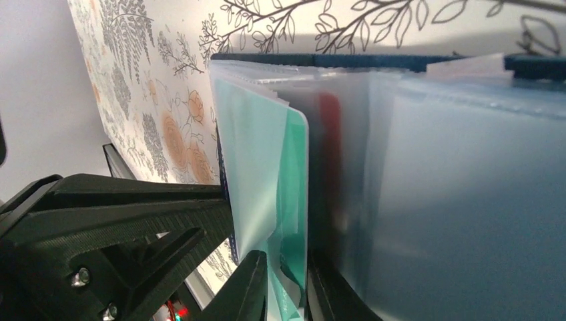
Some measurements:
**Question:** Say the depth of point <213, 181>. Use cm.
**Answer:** 16 centimetres.

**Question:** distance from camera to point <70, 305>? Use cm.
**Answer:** 11 centimetres.

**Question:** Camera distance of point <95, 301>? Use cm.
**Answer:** 12 centimetres.

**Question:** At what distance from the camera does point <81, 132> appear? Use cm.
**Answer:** 50 centimetres.

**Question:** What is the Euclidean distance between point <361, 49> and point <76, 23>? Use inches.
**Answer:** 19 inches.

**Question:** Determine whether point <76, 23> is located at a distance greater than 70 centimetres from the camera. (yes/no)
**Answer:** No.

